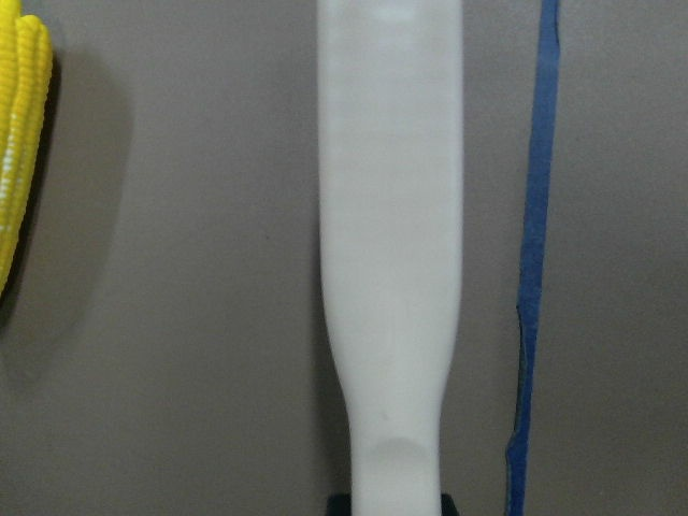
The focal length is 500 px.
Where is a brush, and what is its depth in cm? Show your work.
Position in the image: (393, 215)
Opposite edges: (320, 257), (461, 257)
Size in pixels = 461 - 320 = 141 px
Actual size ~ 3.8 cm
Distance = focal length * actual size / size in pixels = 500 * 3.8 / 141 = 13.5 cm
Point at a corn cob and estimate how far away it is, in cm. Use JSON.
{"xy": [22, 128], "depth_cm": 25.4}
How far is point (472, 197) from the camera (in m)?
0.232
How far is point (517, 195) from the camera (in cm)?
22.8
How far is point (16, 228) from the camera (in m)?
0.263
